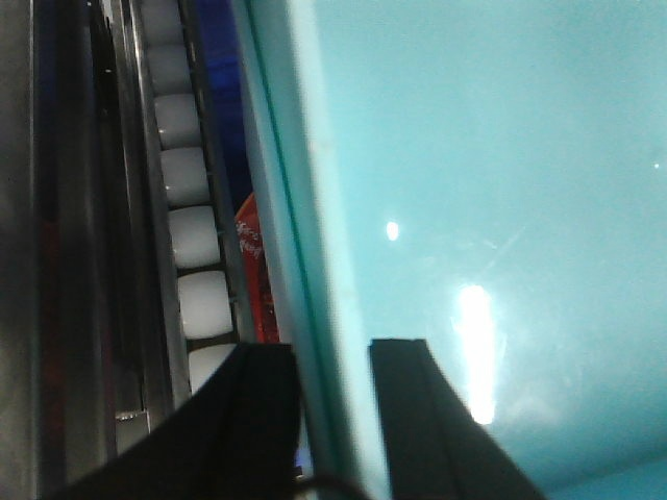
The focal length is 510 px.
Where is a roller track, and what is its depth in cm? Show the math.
Pixel: (188, 219)
Endpoints: (149, 204), (227, 191)
Size in the image = sqrt((227 - 149)^2 + (204 - 191)^2) = 79 px
Actual size: about 4.0 cm
Distance = focal length * actual size / size in the image = 510 * 4.0 / 79 = 25.8 cm
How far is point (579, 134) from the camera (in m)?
0.213
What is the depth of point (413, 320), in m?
0.187
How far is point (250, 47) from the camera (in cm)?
12.3
